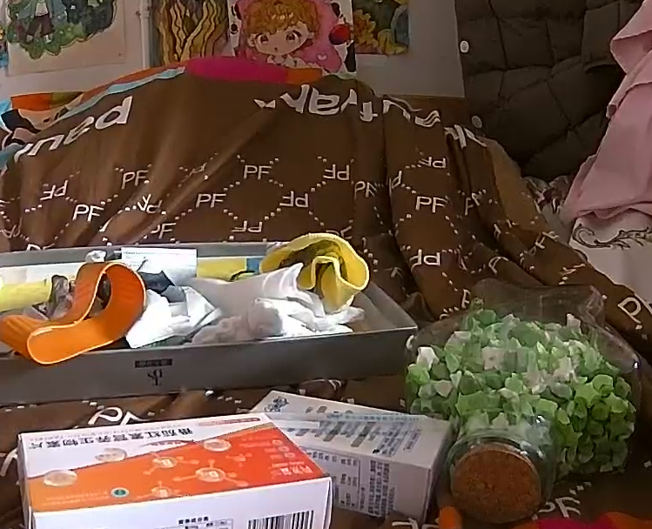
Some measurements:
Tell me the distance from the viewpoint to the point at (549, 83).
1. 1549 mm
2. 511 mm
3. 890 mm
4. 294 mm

3

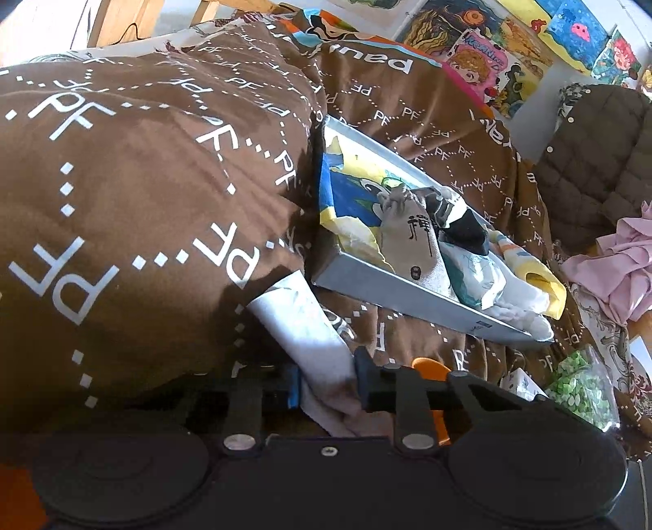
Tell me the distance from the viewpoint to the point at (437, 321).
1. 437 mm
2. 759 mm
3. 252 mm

3

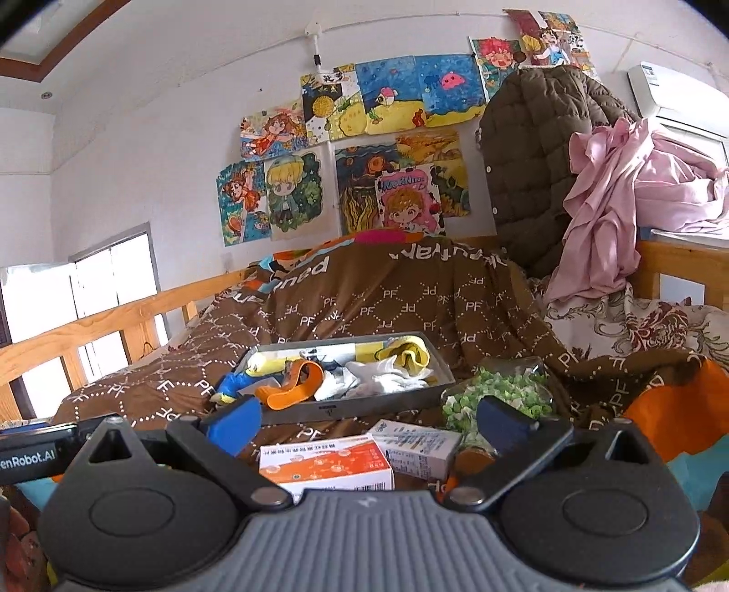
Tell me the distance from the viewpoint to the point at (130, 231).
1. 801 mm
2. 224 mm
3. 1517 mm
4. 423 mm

3

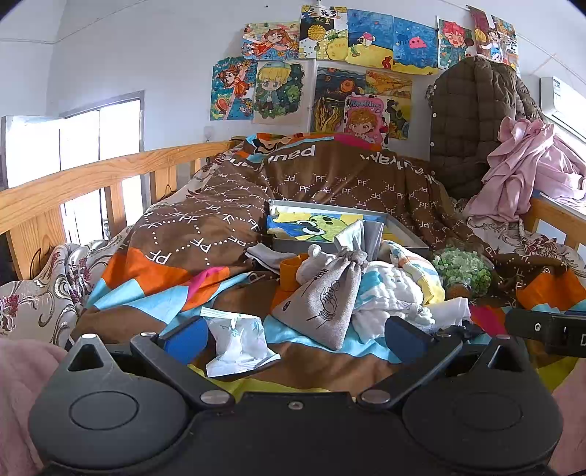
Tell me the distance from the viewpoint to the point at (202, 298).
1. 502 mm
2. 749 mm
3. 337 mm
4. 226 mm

3

